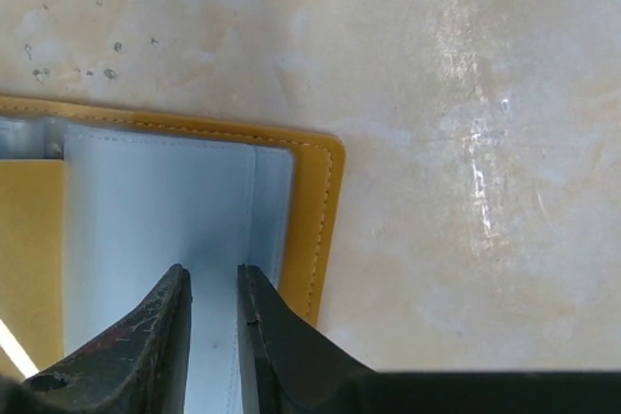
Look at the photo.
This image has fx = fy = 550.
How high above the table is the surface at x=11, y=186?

18 mm

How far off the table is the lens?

147 mm

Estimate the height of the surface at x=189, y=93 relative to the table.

0 mm

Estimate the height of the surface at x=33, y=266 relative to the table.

15 mm

